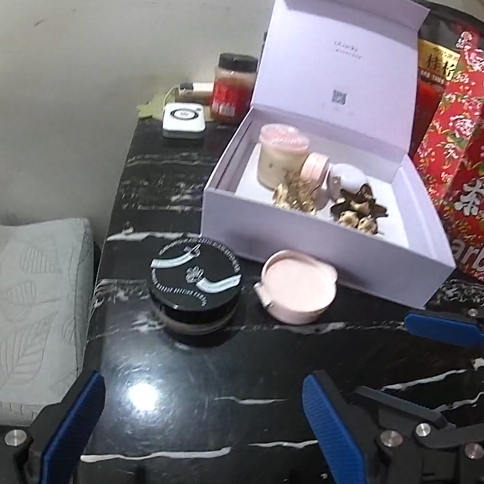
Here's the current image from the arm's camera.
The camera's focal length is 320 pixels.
To grasp the black round compact, the gripper must open about 60 mm.
Taking depth into account, the black round compact seen at (193, 275) and the lilac box seen at (339, 64) are 365 mm apart.
The distance between the lens and the black round compact is 212 mm.
